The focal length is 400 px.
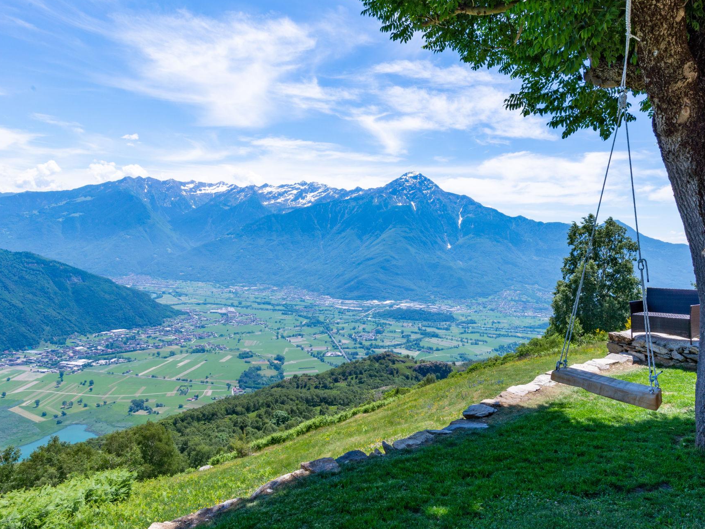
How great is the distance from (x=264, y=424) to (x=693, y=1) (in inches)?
1204

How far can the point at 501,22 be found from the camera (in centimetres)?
725

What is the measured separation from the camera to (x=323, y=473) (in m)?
5.78

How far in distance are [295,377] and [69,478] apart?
43.4 metres

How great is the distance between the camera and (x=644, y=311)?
446cm

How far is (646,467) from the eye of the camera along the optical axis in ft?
16.0

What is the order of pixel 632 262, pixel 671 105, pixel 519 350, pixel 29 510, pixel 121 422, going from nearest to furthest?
1. pixel 671 105
2. pixel 29 510
3. pixel 519 350
4. pixel 632 262
5. pixel 121 422

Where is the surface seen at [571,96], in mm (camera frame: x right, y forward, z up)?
(4393, 7536, 3354)

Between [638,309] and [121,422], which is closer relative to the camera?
[638,309]

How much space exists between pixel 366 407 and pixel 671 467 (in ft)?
37.7

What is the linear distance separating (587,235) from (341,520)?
81.9ft

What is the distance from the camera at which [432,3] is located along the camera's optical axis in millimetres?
6638

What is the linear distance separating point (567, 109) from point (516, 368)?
338 inches

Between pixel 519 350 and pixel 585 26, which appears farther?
pixel 519 350

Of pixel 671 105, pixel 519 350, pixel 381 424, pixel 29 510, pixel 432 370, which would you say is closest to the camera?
pixel 671 105

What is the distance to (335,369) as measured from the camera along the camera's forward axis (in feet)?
171

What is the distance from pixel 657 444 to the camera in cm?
553

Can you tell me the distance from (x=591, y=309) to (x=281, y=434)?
18.3m

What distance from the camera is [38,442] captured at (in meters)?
59.1

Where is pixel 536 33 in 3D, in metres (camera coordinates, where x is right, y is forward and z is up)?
(2.45, 5.00, 3.06)

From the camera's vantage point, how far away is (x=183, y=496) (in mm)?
7502

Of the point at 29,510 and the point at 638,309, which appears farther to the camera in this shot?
the point at 638,309

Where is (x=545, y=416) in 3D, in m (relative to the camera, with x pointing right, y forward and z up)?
(3.60, 7.30, -2.80)
